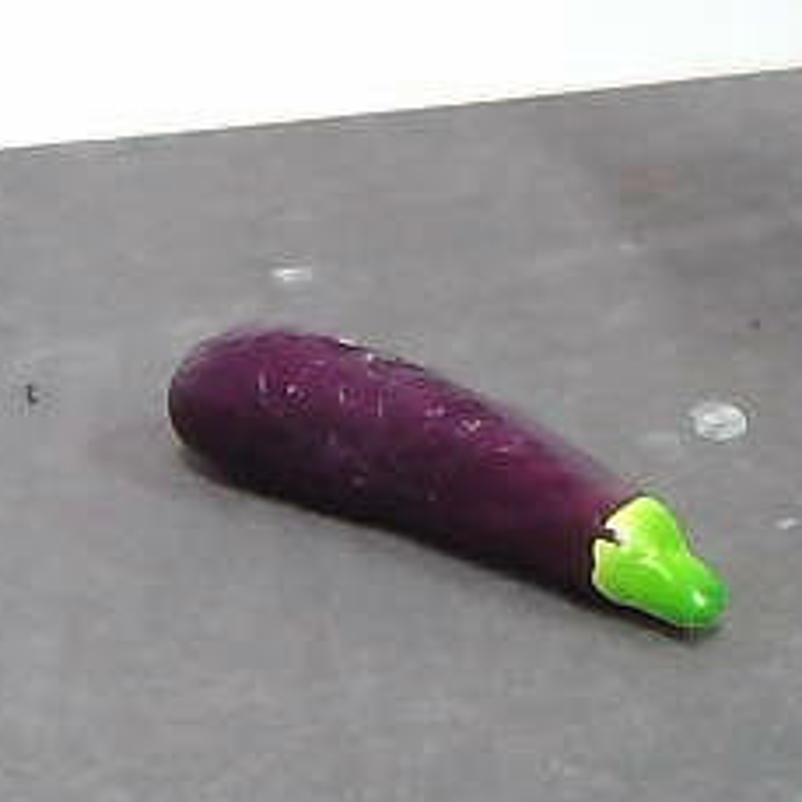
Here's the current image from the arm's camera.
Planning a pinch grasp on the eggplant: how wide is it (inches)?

Approximately 1.5 in.

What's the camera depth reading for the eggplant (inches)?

Approximately 15.3 in.

